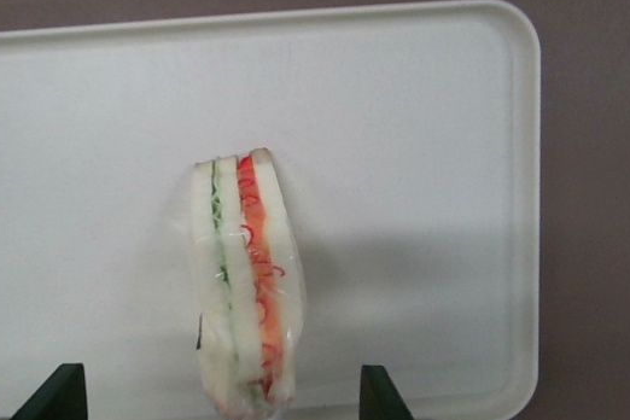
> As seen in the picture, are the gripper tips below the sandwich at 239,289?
Yep
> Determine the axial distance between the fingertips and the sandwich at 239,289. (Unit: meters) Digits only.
0.059
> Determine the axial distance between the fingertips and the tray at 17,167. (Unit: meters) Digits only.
0.131
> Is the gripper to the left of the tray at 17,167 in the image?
Nope
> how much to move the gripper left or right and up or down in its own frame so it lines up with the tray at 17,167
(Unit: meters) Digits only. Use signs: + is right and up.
-0.135, 0.065
